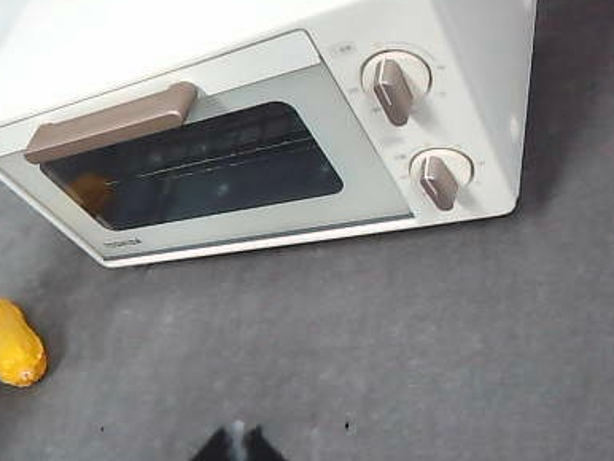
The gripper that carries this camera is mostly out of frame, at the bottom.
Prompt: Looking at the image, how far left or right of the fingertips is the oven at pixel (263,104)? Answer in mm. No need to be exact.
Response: Right 12 mm.

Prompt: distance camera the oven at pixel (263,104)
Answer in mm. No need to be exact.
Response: 425 mm.

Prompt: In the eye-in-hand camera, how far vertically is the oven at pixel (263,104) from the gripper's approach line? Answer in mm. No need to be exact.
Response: Up 31 mm.

